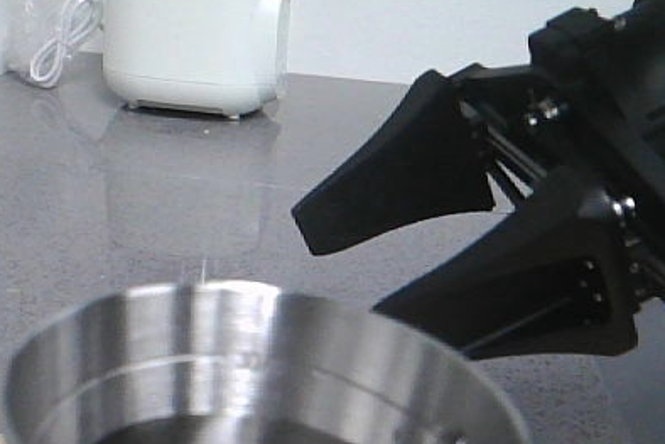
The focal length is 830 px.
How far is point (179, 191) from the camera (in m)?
0.72
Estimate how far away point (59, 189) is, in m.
0.70
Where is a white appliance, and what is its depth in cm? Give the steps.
Position in the image: (194, 43)
Endpoints: (105, 46), (286, 46)
Size in pixels = 286 - 105 = 181 px
Physical size ≈ 20.7 cm
Distance = focal length · physical size / size in pixels = 830 · 20.7 / 181 = 94.9 cm
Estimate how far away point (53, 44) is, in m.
1.06
